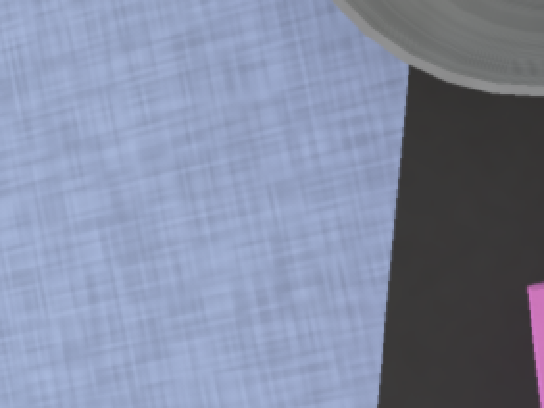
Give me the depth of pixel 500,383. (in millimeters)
Around 426 mm.
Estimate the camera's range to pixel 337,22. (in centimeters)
44.9 cm or so.
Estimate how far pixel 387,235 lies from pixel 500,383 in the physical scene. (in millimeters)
Close to 61 mm.
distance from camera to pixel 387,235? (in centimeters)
About 44.1 cm from the camera.
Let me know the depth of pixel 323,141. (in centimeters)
45.0 cm or so.
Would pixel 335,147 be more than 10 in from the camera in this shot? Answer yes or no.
yes
